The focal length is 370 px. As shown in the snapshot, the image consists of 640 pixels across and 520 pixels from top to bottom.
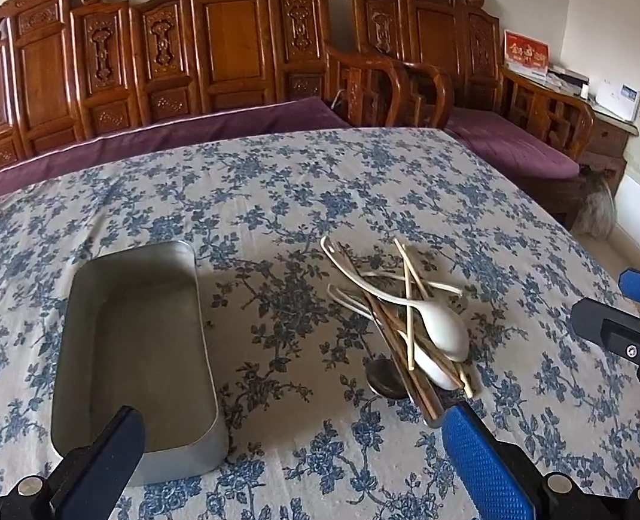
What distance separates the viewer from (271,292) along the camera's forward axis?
1.182 feet

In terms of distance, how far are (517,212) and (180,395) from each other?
20.82 inches

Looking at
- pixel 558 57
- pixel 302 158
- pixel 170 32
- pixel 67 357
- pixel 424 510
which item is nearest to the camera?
pixel 424 510

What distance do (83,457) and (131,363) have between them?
0.240m

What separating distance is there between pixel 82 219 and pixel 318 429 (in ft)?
1.485

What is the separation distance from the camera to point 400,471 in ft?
0.744

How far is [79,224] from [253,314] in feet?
1.081

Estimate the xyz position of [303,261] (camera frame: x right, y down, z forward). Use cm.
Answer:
(-1.8, 0.2, 39.7)

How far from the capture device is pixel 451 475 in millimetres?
223

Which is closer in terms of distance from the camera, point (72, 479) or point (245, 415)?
point (72, 479)

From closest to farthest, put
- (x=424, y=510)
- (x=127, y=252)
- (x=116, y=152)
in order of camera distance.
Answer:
1. (x=424, y=510)
2. (x=127, y=252)
3. (x=116, y=152)

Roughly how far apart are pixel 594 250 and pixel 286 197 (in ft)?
5.054

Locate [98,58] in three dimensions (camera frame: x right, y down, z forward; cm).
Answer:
(-74.5, -74.0, 98.0)

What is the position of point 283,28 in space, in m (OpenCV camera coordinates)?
(-0.112, -0.838, 1.131)

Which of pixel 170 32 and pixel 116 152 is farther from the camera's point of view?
pixel 170 32

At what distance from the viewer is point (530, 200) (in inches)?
22.17

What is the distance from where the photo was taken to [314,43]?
1.184 m

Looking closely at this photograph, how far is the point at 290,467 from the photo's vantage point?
0.227 meters

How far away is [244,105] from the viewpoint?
1218 mm

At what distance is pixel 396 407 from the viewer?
268 millimetres

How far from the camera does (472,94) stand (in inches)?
55.19

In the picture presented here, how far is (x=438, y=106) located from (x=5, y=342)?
975 millimetres

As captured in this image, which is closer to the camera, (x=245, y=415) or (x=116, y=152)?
(x=245, y=415)
